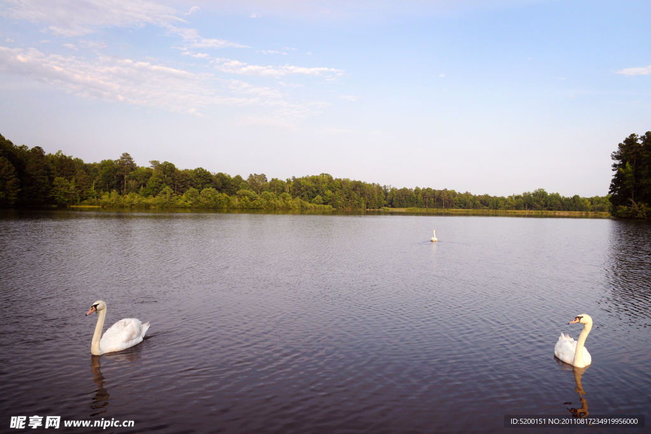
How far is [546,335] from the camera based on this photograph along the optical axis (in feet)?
43.1

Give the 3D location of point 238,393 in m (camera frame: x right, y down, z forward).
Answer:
(-2.00, 4.08, 8.76)

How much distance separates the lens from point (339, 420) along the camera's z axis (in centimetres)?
778

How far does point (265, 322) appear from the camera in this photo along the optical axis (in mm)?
14047

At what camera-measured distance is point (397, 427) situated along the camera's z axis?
762cm

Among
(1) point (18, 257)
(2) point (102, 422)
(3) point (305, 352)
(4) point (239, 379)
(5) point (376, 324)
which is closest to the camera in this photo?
(2) point (102, 422)

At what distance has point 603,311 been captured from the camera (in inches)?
648

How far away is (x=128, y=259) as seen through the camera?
87.5 ft

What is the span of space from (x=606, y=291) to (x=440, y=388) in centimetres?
1644

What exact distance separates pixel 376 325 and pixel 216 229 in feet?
142

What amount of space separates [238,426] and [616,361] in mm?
10861

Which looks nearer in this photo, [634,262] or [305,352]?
[305,352]

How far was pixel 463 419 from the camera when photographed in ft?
26.1

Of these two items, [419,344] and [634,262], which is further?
[634,262]

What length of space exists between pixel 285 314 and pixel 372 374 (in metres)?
5.95

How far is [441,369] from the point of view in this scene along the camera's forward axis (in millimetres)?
10328

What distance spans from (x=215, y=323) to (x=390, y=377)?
6979mm

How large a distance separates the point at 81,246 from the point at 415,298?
28.6m

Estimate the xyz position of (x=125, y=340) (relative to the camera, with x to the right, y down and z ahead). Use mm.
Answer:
(-5949, 3670, 11281)

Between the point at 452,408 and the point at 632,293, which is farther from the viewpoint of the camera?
the point at 632,293

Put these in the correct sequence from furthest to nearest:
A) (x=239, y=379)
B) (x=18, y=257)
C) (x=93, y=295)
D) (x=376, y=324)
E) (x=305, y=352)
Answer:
1. (x=18, y=257)
2. (x=93, y=295)
3. (x=376, y=324)
4. (x=305, y=352)
5. (x=239, y=379)

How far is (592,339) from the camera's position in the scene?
13055 millimetres

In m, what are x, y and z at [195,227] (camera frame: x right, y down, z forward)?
(-18.87, 1.57, 55.03)
